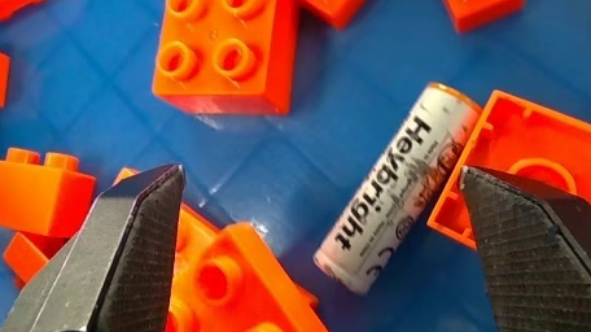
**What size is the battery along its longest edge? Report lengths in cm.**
5 centimetres

